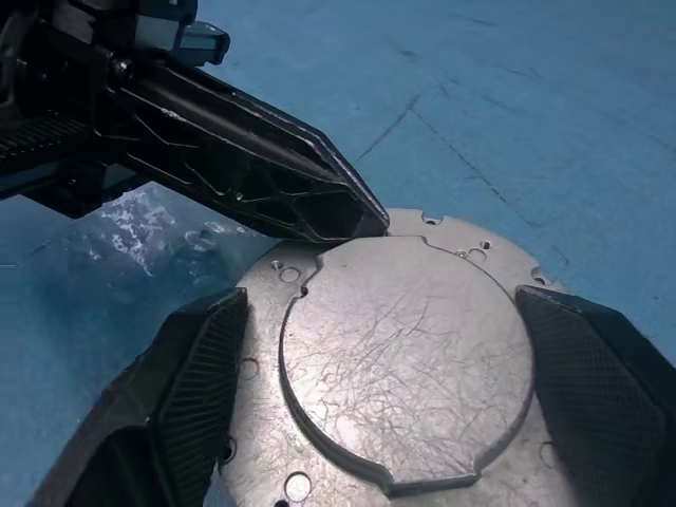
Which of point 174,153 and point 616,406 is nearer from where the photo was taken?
point 616,406

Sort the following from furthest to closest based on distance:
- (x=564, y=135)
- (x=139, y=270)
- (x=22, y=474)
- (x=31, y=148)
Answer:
1. (x=564, y=135)
2. (x=139, y=270)
3. (x=22, y=474)
4. (x=31, y=148)

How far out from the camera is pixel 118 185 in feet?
0.369

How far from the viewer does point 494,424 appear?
0.256ft

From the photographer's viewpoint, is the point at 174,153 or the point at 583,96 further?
the point at 583,96

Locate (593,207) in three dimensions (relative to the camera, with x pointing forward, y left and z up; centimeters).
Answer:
(16.9, -10.7, 1.9)

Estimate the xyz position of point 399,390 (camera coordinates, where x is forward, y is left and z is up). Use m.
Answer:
(0.082, -0.013, -0.027)

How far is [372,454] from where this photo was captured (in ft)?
0.243

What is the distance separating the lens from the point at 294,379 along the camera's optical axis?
84 millimetres

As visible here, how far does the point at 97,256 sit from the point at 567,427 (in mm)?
162

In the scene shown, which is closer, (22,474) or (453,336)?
(453,336)

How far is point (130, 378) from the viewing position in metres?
0.063

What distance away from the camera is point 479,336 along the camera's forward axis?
0.090 meters

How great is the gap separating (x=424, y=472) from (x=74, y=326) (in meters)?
0.127

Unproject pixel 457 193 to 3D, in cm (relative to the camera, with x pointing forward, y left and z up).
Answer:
(17.6, -5.3, 2.6)

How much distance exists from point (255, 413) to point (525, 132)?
182mm

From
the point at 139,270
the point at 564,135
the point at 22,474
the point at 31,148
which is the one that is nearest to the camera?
the point at 31,148

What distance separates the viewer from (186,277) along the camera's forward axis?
6.10 inches

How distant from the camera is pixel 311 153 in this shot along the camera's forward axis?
102mm

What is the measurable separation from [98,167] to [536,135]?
0.606 feet

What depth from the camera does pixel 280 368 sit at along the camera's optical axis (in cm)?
8.8

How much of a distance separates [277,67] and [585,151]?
0.551 feet

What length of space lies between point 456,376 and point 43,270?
0.155m
